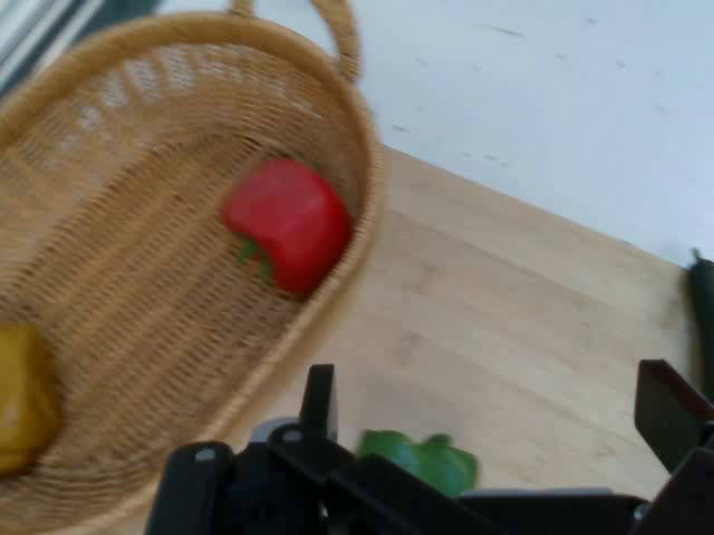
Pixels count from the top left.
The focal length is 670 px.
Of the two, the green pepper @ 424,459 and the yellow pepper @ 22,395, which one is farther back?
The yellow pepper
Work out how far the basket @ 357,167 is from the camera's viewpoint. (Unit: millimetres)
416 mm
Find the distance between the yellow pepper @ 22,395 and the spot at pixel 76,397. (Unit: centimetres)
3.8 cm
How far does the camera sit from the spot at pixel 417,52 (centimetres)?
50.6 cm
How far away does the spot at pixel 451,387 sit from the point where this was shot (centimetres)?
39.2 cm
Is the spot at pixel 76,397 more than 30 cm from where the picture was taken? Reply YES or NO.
YES
